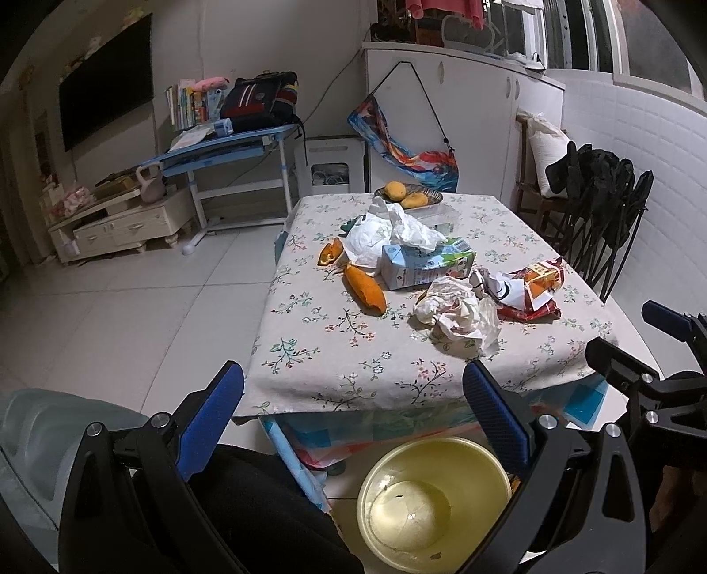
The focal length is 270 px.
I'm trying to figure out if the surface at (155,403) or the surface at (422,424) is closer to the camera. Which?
the surface at (422,424)

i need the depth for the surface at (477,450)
approximately 31.3 cm

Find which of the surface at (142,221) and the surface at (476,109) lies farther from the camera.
the surface at (142,221)

